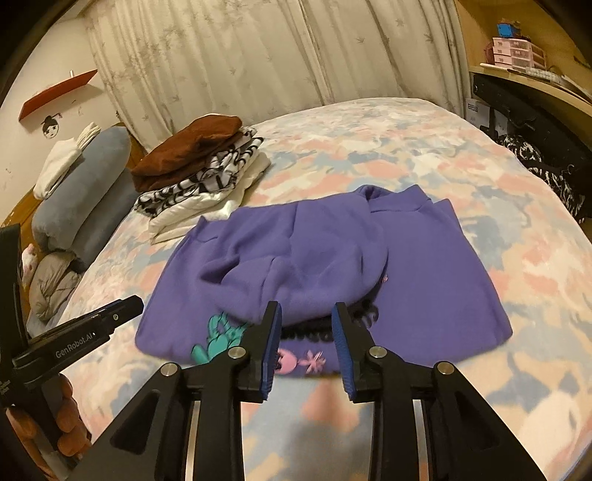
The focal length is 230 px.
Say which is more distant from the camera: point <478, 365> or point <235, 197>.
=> point <235, 197>
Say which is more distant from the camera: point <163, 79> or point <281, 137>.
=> point <163, 79>
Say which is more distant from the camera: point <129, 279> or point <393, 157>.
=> point <393, 157>
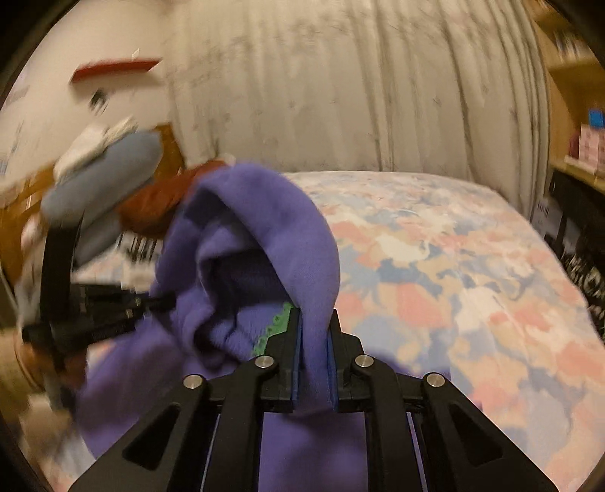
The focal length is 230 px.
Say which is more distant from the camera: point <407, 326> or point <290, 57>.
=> point <290, 57>
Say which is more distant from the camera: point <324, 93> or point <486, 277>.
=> point <324, 93>
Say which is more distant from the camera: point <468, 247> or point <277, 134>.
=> point <277, 134>
